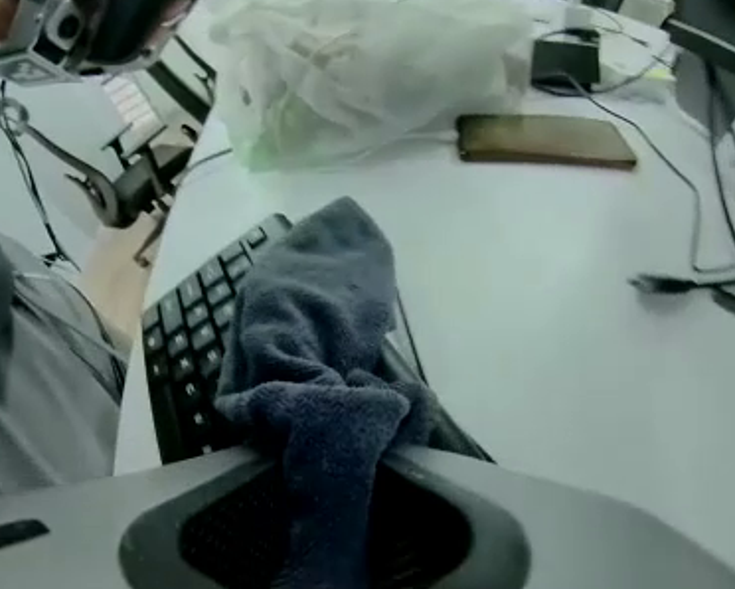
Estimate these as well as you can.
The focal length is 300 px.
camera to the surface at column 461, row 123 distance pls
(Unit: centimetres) 25
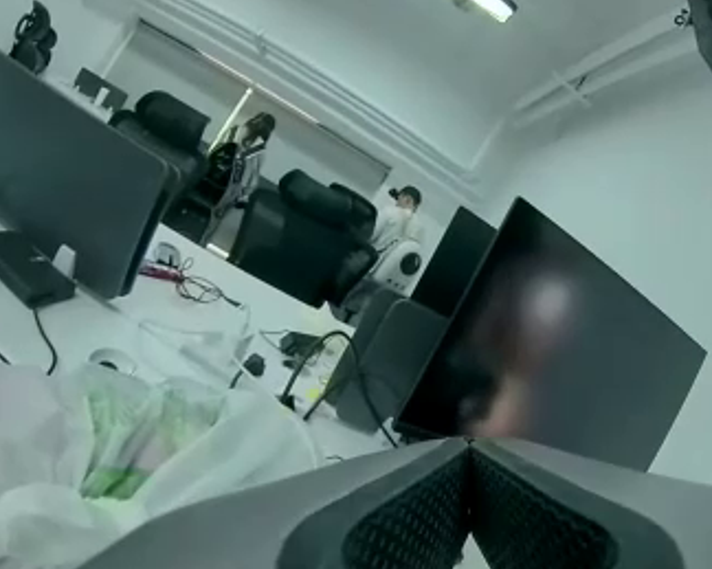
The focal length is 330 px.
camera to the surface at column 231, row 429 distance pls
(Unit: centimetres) 23
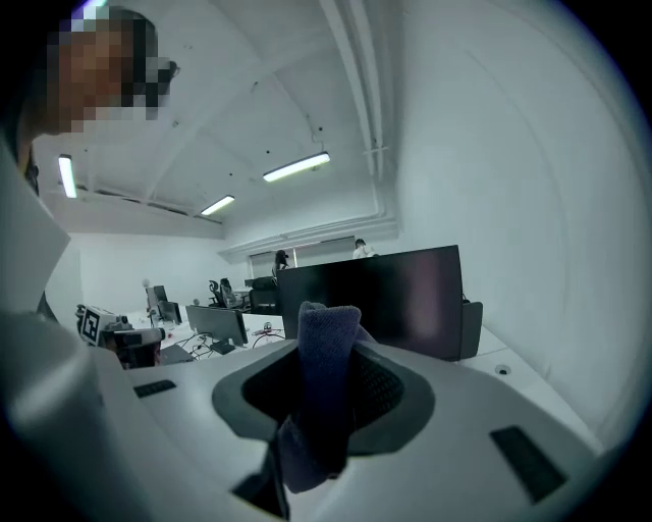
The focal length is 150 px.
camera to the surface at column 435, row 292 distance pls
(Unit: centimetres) 39
